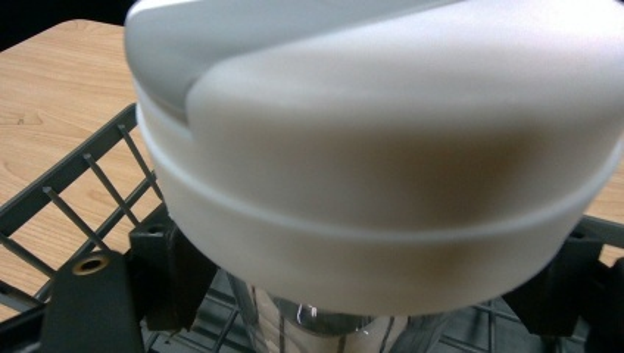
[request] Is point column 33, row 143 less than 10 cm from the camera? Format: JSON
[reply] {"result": false}
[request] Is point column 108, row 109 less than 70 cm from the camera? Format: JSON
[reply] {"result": true}
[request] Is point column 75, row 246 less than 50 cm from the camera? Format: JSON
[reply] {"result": true}
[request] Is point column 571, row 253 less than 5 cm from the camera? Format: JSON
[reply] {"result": false}
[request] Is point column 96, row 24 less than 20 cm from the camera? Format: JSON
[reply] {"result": false}
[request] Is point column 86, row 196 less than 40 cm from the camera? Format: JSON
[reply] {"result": true}
